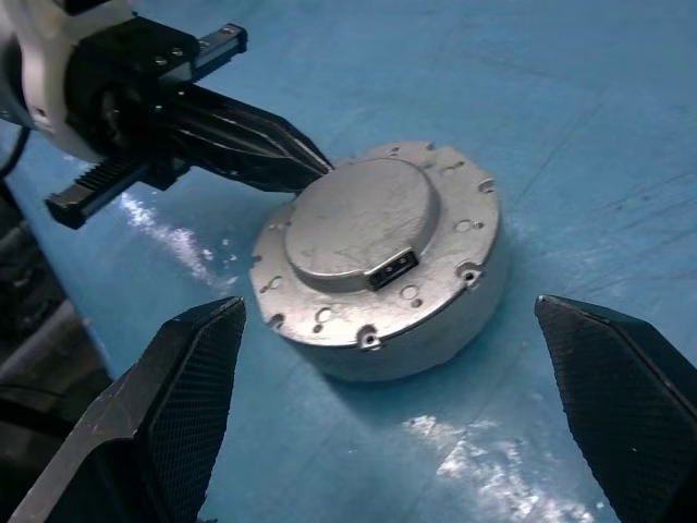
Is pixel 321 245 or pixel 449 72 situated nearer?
pixel 321 245

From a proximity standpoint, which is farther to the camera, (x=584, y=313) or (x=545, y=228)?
(x=545, y=228)

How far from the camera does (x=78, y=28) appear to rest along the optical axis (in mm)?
163

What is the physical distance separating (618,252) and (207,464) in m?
0.149

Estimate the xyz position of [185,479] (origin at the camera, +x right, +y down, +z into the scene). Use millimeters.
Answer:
(-25, 35, 69)

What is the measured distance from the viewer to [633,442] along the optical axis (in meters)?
0.069

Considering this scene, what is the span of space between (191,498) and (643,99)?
225mm

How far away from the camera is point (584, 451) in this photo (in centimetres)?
8.3

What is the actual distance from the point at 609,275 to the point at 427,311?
7.2cm

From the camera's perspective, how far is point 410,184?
0.481 feet

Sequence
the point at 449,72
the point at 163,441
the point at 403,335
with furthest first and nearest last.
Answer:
1. the point at 449,72
2. the point at 403,335
3. the point at 163,441

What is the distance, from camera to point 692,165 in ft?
0.526

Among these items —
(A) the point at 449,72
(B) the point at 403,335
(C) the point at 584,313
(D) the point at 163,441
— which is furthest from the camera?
(A) the point at 449,72

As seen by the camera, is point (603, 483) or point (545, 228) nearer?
point (603, 483)

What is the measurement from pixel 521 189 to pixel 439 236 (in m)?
0.068

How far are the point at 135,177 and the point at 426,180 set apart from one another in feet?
0.375

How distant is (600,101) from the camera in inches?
7.70

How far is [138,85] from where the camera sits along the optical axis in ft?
0.522

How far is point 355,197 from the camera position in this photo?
15.2 centimetres

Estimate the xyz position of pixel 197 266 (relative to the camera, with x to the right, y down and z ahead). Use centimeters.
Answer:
(-7.9, 0.2, 23.8)

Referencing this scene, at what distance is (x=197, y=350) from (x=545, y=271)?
0.130m

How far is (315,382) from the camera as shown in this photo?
16.6 centimetres

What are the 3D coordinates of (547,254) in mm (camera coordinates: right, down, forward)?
(78, -3, 161)
